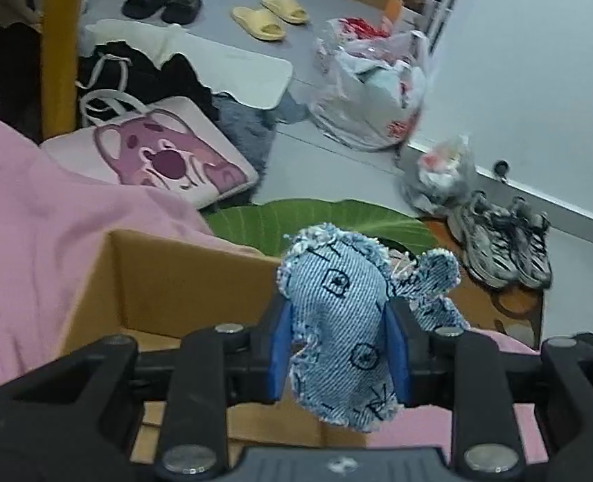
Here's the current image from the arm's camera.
- Give the depth of the surface at 316,150 relative to the camera.
- 1.32 metres
- Give the depth of the surface at 79,72 relative to the camera.
- 1.05 metres
- Give the depth of the surface at 206,39 relative to the camera.
- 1.55 metres
- Give the depth of the surface at 557,236 relative to the camera.
- 1.34 metres
- Give the depth of the surface at 176,134 relative to the camera.
- 1.05 metres
